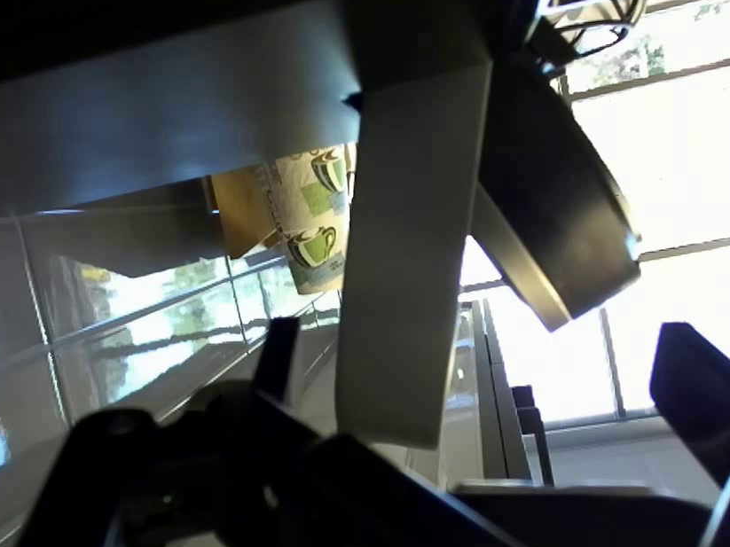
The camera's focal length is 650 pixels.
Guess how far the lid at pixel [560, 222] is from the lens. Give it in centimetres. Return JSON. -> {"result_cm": 18.4}
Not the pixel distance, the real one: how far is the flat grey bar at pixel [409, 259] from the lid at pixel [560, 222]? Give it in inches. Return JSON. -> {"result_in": 1.8}
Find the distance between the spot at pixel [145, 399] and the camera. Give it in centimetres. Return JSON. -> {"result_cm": 63.9}
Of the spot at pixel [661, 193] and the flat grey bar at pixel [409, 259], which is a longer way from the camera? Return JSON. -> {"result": "spot at pixel [661, 193]"}
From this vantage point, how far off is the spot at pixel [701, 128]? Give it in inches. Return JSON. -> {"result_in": 113.0}
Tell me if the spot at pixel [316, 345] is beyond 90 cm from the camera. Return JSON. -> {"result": true}
